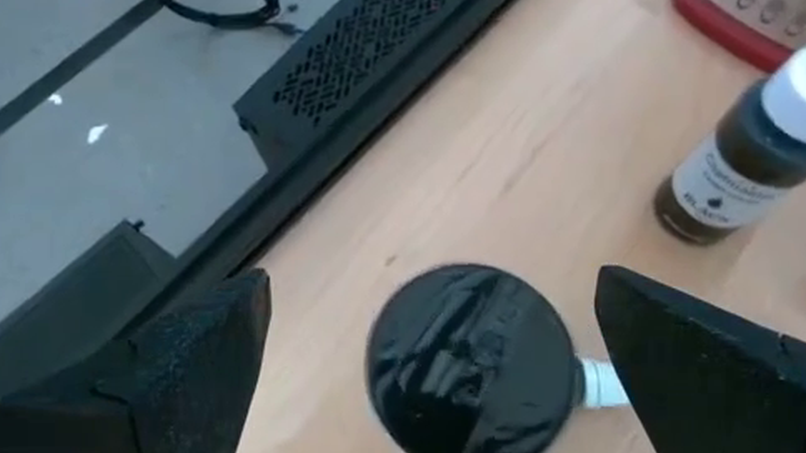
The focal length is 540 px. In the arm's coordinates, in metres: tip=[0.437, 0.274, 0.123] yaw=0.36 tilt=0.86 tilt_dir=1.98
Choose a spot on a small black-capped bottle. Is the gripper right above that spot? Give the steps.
Small black-capped bottle: pixel (472, 370)
Going straight down, the gripper lands at: (427, 303)
Offset right in the picture ≈ 0.010 m
Offset up in the picture ≈ -0.014 m
Picture right, in the arm's axes = (cos(yaw), sin(yaw)) = (cos(0.36), sin(0.36)) = (0.936, 0.352)
Picture up, in the arm's axes = (-sin(yaw), cos(yaw)) = (-0.352, 0.936)
Move = offset right × picture right + offset up × picture up = 0.010 × (0.936, 0.352) + (-0.014) × (-0.352, 0.936) = (0.014, -0.010) m
Goal = tip + move = (0.437, 0.274) + (0.014, -0.010) = (0.451, 0.264) m
Distance to move = √(0.014² + (-0.010)²) = 0.017 m
Lined up (within 0.02 m)? 0.017 < 0.02, so yes
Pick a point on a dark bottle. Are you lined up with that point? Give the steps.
Dark bottle: pixel (775, 137)
Going straight down, the gripper lands at: (427, 303)
Offset right in the picture ≈ 0.112 m
Offset up in the picture ≈ 0.060 m
Picture right, in the arm's axes = (cos(yaw), sin(yaw)) = (cos(0.36), sin(0.36)) = (0.936, 0.352)
Picture up, in the arm's axes = (-sin(yaw), cos(yaw)) = (-0.352, 0.936)
Move = offset right × picture right + offset up × picture up = 0.112 × (0.936, 0.352) + 0.060 × (-0.352, 0.936) = (0.084, 0.096) m
Goal = tip + move = (0.437, 0.274) + (0.084, 0.096) = (0.521, 0.370) m
Distance to move = √(0.084² + 0.096²) = 0.128 m
Lined up (within 0.02 m)? 0.128 ≥ 0.02, so no
